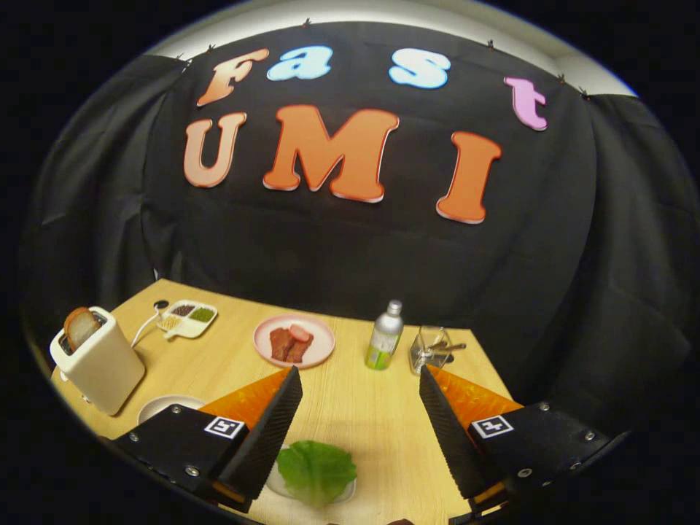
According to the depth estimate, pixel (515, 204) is 58.7 cm from the camera.
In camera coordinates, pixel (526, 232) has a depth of 60.7 cm.
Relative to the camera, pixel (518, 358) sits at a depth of 78.1 cm.
